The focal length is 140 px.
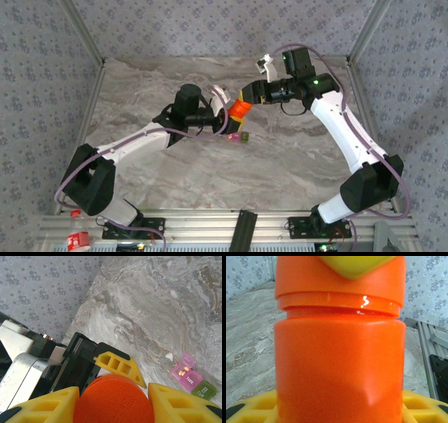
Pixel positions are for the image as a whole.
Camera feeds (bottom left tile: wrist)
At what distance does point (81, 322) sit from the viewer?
0.658 metres

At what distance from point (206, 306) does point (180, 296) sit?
71 millimetres

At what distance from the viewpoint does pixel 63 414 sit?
0.210 feet

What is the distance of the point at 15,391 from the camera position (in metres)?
0.088

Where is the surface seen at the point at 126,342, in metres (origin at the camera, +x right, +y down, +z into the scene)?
(0.049, 0.010, 0.452)

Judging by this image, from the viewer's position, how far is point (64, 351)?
0.532 ft

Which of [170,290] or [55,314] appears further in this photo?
[55,314]

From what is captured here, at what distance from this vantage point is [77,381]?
16.9 centimetres

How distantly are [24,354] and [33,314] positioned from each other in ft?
2.138

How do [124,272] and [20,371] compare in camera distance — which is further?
[124,272]

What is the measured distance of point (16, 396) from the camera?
0.088m

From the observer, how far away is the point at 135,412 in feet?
0.258

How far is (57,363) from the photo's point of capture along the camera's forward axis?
11.8cm

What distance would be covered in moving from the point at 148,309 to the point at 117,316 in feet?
0.424

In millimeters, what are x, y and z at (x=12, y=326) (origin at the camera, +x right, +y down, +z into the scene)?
(-78, -10, 106)

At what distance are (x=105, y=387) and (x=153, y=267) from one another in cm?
48.6

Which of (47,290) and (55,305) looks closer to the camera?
(47,290)
